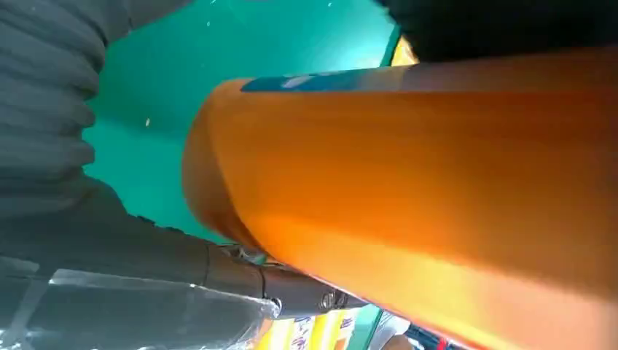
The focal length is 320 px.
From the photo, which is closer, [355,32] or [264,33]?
[264,33]

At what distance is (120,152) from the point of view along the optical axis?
0.190 metres

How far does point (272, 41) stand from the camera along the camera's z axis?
10.12 inches

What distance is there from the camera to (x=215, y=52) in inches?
8.63

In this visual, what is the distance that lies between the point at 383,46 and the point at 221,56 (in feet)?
0.827

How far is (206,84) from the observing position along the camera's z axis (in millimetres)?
223

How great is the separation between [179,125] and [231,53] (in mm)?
66

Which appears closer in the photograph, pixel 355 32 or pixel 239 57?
pixel 239 57

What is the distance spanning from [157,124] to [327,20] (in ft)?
0.633

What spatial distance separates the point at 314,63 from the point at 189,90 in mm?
138

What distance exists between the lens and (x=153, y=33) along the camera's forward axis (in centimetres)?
18.4

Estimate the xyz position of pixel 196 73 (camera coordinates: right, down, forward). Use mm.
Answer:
(-77, -71, 213)

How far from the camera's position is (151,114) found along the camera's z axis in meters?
0.198

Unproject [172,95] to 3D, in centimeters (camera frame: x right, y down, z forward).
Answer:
(-9.0, -5.4, 20.5)

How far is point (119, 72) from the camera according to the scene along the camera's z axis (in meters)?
0.177

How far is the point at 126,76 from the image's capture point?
0.180 meters

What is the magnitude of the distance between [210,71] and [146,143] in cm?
6.7

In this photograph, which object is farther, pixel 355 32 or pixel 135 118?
pixel 355 32

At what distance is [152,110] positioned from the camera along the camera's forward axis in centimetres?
19.8

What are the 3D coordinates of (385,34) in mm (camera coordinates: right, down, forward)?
(96, -181, 397)
